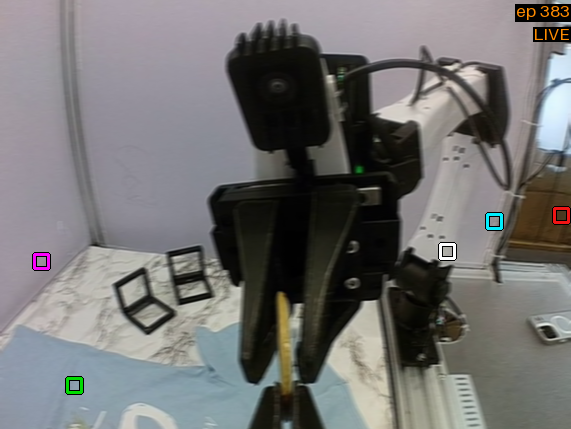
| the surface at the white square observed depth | 0.448m |
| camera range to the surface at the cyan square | 0.653m |
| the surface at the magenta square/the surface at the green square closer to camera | the surface at the green square |
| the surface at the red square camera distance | 2.158m |
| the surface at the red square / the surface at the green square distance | 3.215m |
